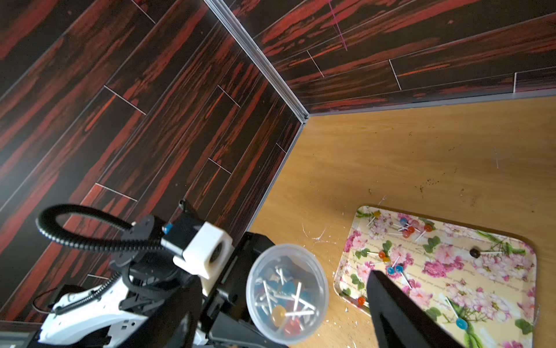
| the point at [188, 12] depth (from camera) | 626 mm |
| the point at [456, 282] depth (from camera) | 341 mm |
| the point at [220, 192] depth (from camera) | 781 mm |
